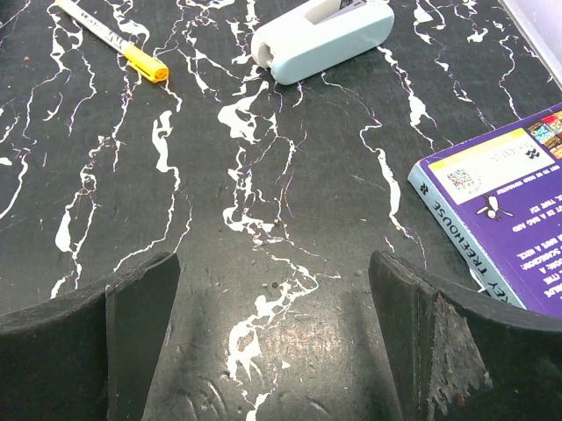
Which has the lower depth value, the point at 367,46 or the point at 280,192?
=> The point at 280,192
Tell me if the point at 475,149 is nearer to the camera than 80 millimeters. Write 1 for yes and 0 for no.
=> 0
From the camera's point of view, is the point at 443,395 or the point at 129,64 farther away?
=> The point at 129,64
